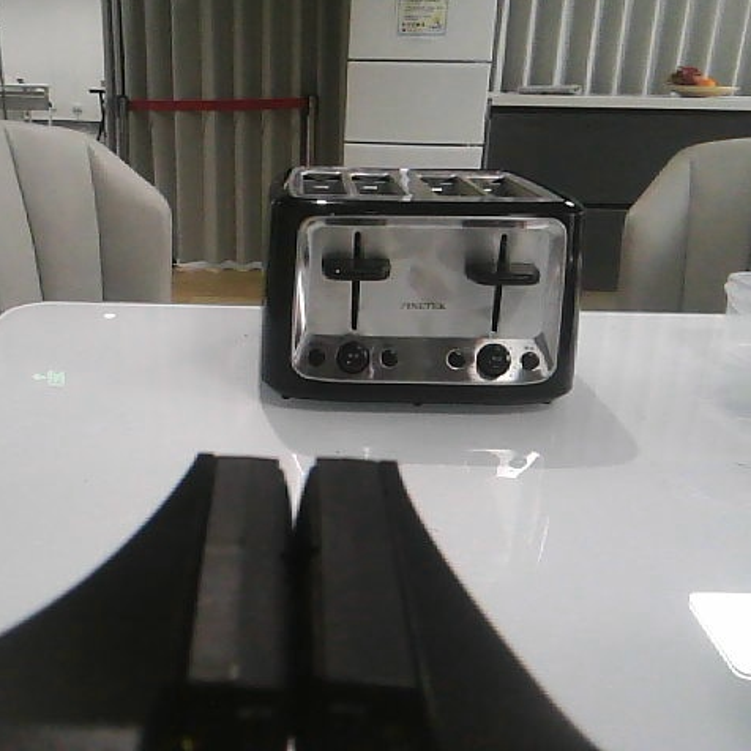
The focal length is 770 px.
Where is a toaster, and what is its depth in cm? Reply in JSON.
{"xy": [420, 286], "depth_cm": 62.3}
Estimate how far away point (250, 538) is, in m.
0.095
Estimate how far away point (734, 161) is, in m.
1.632
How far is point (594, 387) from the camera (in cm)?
71.3
